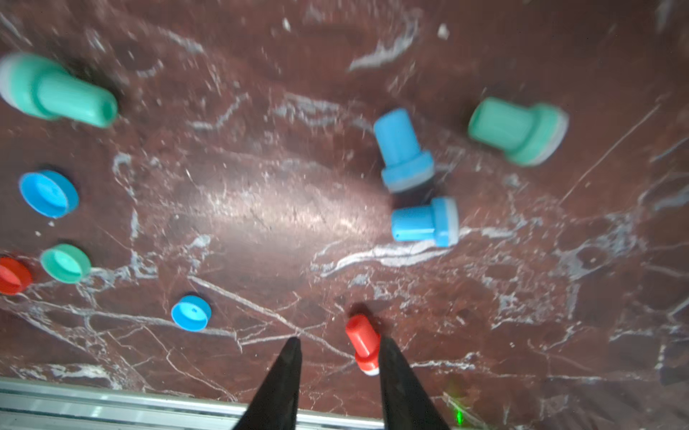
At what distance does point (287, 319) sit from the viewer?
0.191 m

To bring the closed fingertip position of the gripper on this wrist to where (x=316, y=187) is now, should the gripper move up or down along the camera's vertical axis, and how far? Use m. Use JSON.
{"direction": "up", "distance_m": 0.065}

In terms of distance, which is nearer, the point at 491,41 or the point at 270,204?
the point at 491,41

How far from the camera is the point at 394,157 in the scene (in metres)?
0.121

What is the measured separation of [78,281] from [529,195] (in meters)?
0.316

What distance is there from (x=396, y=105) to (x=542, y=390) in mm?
265

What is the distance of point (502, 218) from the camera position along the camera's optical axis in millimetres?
152

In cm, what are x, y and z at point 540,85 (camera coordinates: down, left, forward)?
(-6.0, -10.4, 12.3)

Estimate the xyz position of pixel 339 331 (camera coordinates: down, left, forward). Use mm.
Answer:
(90, -1, 194)

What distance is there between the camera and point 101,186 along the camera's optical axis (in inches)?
6.01

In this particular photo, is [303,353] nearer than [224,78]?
No

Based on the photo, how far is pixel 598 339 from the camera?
18.9 centimetres

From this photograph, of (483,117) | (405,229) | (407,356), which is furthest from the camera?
(407,356)

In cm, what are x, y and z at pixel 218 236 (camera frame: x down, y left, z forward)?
(1.6, 8.1, 16.4)

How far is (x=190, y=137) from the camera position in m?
0.139

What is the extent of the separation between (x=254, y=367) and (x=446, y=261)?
184 millimetres

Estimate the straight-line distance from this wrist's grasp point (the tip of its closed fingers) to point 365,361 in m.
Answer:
0.093

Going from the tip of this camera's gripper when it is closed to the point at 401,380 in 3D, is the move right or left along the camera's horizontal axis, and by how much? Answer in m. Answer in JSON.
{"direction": "right", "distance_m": 0.018}

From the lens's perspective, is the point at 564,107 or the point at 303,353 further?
the point at 303,353

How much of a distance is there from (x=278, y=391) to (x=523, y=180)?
6.30 inches

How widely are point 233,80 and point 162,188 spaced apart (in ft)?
0.258

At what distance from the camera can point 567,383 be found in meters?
0.210

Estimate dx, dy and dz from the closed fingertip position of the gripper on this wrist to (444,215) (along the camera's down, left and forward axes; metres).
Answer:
(-0.049, -0.055, 0.032)

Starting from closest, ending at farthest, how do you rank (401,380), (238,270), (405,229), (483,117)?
(401,380), (483,117), (405,229), (238,270)

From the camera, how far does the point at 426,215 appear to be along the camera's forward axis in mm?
133

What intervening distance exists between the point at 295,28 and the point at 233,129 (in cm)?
5.9

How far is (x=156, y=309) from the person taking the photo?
0.192 metres
